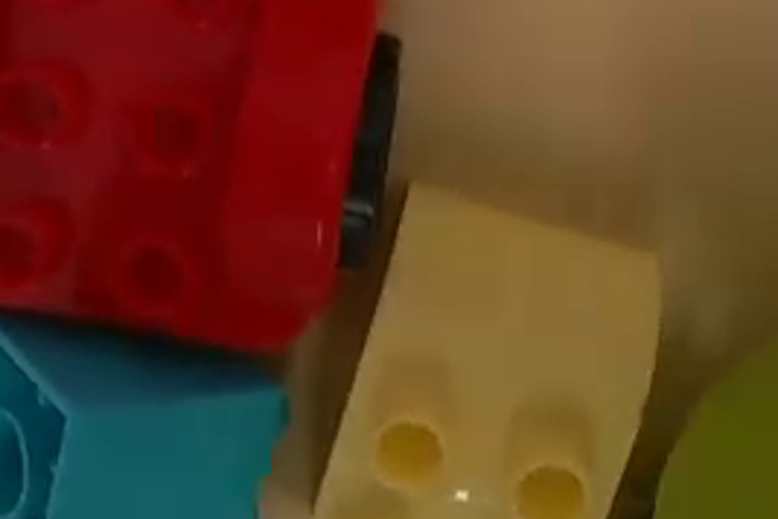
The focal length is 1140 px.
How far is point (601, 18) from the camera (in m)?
0.140
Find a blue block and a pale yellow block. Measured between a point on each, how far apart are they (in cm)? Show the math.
Blue block: at (100, 459), depth: about 12.4 cm
Pale yellow block: at (508, 357), depth: about 12.9 cm
Difference across the image: about 4.6 cm
Depth difference = 12.9 - 12.4 = 0.5 cm
Total distance = sqrt(difference across the image^2 + depth difference^2) = sqrt(4.6^2 + 0.5^2) = 4.6 cm
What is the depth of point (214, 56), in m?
0.122
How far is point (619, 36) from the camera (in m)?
0.140
